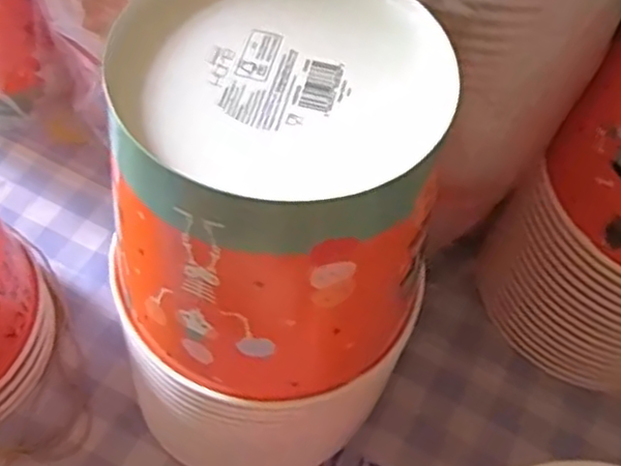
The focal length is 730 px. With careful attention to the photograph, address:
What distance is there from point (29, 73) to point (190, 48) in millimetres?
337

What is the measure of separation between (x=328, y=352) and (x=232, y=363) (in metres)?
0.04

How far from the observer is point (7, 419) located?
0.45 metres

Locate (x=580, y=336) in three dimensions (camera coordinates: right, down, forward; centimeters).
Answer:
(17.2, 6.7, 47.0)

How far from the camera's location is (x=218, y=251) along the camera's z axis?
0.858 feet

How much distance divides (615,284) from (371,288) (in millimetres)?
203

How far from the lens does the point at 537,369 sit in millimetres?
506

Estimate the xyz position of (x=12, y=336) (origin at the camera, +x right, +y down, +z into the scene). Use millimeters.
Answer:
(-177, 62, 424)

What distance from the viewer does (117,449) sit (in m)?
0.45

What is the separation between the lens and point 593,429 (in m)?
0.49

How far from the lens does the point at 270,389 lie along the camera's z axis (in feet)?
1.08

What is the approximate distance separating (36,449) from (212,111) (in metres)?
0.28

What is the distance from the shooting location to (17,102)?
0.58 m

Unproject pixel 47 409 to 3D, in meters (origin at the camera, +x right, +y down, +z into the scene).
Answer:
(-0.169, 0.114, 0.453)

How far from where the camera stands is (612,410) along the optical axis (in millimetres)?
497

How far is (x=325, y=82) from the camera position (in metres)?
0.29

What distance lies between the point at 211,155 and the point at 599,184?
234mm
